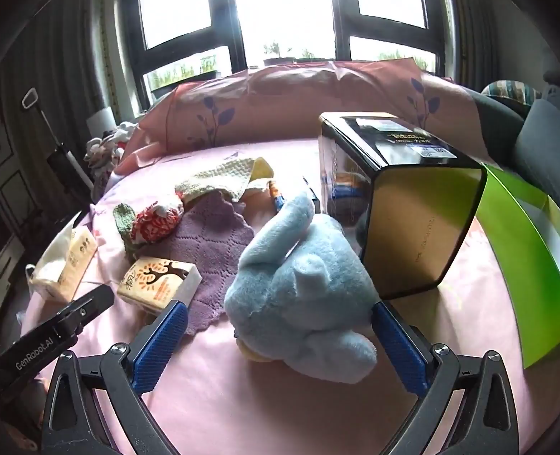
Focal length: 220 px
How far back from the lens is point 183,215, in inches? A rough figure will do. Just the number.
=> 9
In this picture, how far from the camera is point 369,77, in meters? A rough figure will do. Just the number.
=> 0.47
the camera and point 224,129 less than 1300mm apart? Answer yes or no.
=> yes
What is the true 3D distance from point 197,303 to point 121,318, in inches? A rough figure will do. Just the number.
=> 4
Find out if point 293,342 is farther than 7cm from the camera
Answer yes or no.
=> yes
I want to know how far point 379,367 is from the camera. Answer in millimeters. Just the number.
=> 120
